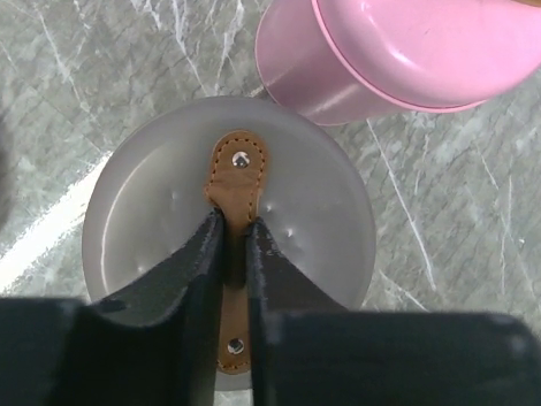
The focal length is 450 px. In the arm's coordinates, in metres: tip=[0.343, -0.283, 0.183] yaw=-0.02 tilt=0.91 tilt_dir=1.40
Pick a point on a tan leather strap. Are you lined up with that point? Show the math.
Tan leather strap: pixel (237, 178)
Where the gripper would land if lowered vertically: (237, 224)
Error right in the picture ≈ 0.000 m
Error up in the picture ≈ 0.015 m
Picture right, in the arm's axes = (cos(yaw), sin(yaw)) = (cos(-0.02), sin(-0.02)) = (1.000, -0.020)
Picture up, in the arm's axes = (-sin(yaw), cos(yaw)) = (0.020, 1.000)
Move = error right · picture right + error up · picture up = 0.000 · (1.000, -0.020) + 0.015 · (0.020, 1.000) = (0.000, 0.015) m
Goal = tip + move = (0.343, -0.283) + (0.000, 0.015) = (0.343, -0.268) m
Length of the move = √(0.000² + 0.015²) = 0.015 m
Lined up (within 0.02 m)? 0.015 < 0.02, so yes
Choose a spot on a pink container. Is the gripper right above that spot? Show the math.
Pink container: pixel (370, 32)
Where the gripper would land if lowered vertically: (237, 224)
Error right in the picture ≈ 0.048 m
Error up in the picture ≈ 0.068 m
Picture right, in the arm's axes = (cos(yaw), sin(yaw)) = (cos(-0.02), sin(-0.02)) = (1.000, -0.020)
Picture up, in the arm's axes = (-sin(yaw), cos(yaw)) = (0.020, 1.000)
Move = error right · picture right + error up · picture up = 0.048 · (1.000, -0.020) + 0.068 · (0.020, 1.000) = (0.049, 0.067) m
Goal = tip + move = (0.343, -0.283) + (0.049, 0.067) = (0.392, -0.216) m
Length of the move = √(0.049² + 0.067²) = 0.083 m
Lined up (within 0.02 m)? 0.083 ≥ 0.02, so no
